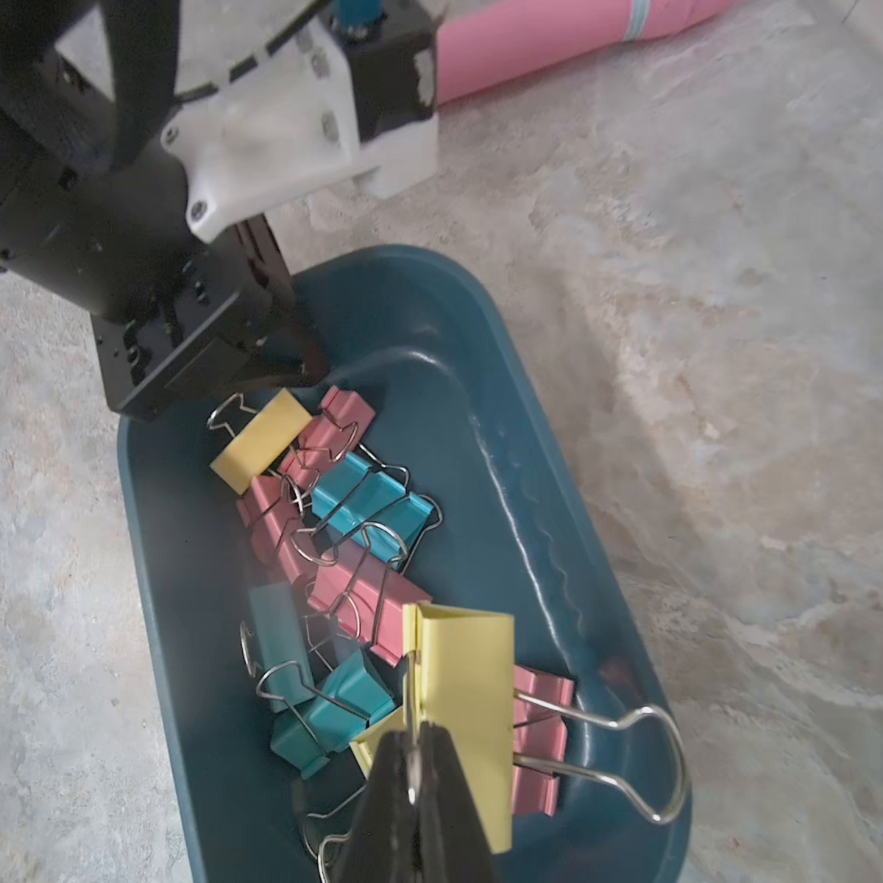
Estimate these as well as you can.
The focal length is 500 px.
### Any idea how wide the teal clip at [317, 728] is?
0.023 metres

### How far into the scene is the teal clip at [317, 728], counting from the camera?
0.217 metres

### how long the teal clip at [317, 728] is?
0.054 metres

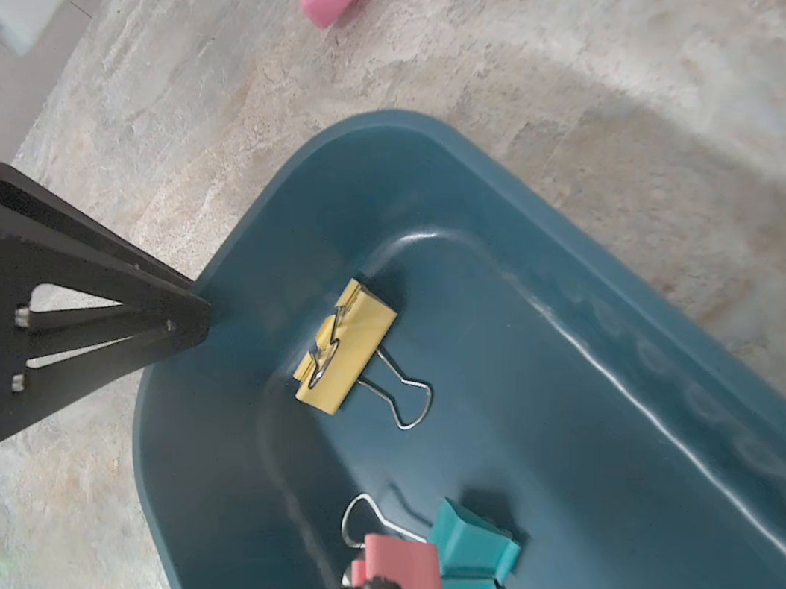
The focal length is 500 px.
### How far into the scene is the teal clip at [478, 549], counting from the camera?
0.170 metres

